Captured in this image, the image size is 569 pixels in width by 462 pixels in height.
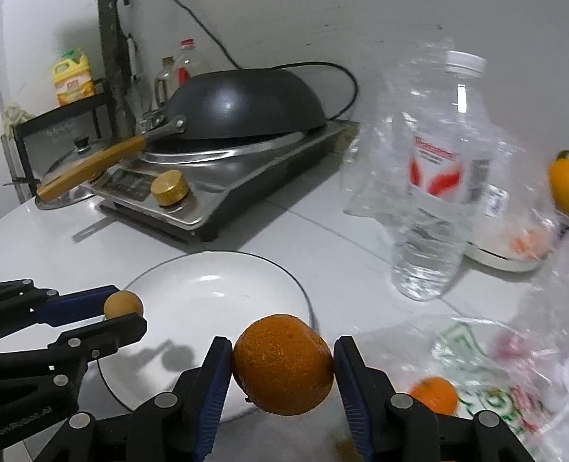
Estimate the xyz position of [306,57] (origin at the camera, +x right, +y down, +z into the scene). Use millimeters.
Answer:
(48, -379, 575)

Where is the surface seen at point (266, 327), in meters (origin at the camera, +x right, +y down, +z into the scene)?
(-0.007, 0.037, 0.112)

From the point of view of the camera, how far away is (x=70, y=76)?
2.416ft

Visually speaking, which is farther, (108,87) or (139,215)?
(108,87)

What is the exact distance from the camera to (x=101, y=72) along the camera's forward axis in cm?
84.9

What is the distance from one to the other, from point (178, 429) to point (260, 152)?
363 mm

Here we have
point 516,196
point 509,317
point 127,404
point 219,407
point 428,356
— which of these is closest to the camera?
point 219,407

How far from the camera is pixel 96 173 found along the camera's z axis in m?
0.363

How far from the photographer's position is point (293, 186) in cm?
49.2

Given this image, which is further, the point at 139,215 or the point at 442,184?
the point at 139,215

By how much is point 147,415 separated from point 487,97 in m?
0.597

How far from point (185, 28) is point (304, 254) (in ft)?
2.572

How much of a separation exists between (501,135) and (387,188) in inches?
6.14

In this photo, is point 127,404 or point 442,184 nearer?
point 127,404

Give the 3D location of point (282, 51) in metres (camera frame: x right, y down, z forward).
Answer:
(-0.005, -0.411, 0.598)

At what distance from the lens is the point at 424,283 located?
0.260 meters

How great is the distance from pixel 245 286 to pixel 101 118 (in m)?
1.106

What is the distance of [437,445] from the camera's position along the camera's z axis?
0.051 m

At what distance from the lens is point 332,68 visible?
21.89 inches

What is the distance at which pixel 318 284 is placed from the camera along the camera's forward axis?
296 mm

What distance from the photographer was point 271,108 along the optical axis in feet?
1.400

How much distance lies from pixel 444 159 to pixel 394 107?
126 millimetres

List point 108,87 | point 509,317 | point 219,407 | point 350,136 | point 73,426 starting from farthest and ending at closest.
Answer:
point 108,87, point 350,136, point 509,317, point 219,407, point 73,426
